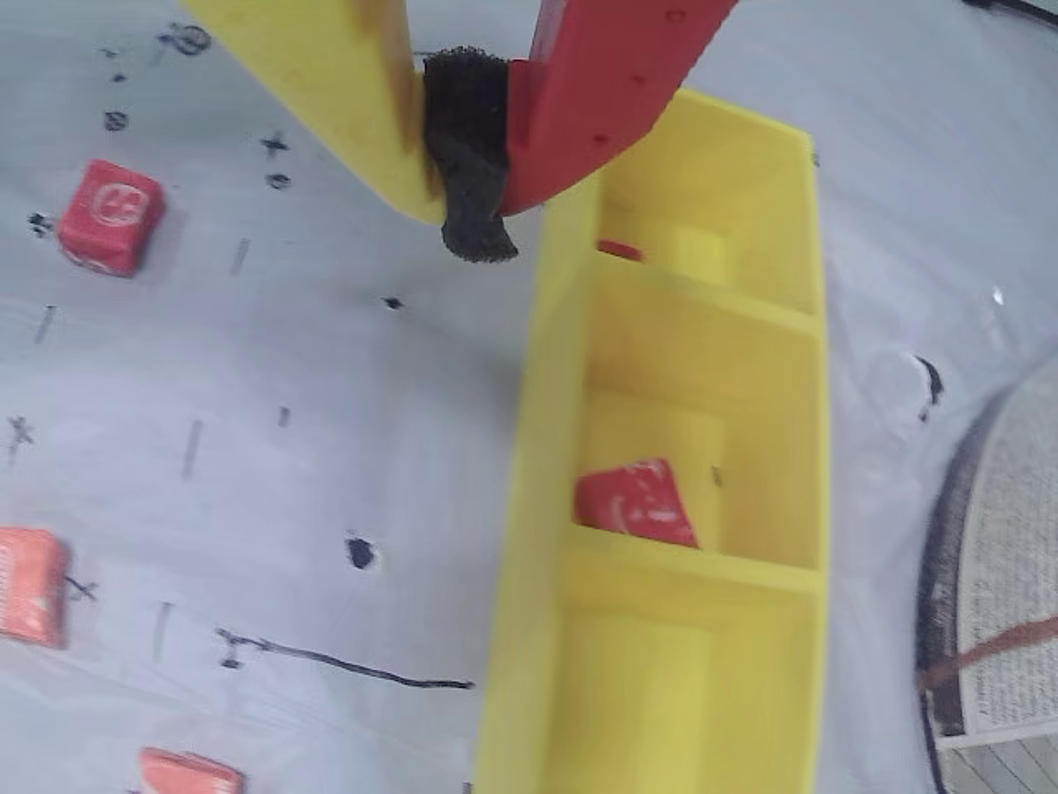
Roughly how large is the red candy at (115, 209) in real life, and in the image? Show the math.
Physical size ≈ 4.9 cm
Opposite edges: (89, 266), (132, 172)
Apparent size = sqrt((132 - 89)^2 + (266 - 172)^2) = 103 px
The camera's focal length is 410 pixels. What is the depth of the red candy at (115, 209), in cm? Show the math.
Depth = focal length * physical size / apparent size = 410 * 4.9 / 103 = 19.5 cm
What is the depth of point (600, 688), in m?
0.19
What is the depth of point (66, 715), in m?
0.15
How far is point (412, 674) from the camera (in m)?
0.18
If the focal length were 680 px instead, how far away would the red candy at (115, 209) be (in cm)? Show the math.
Depth = focal length * physical size / apparent size = 680 * 4.9 / 103 = 32.3 cm
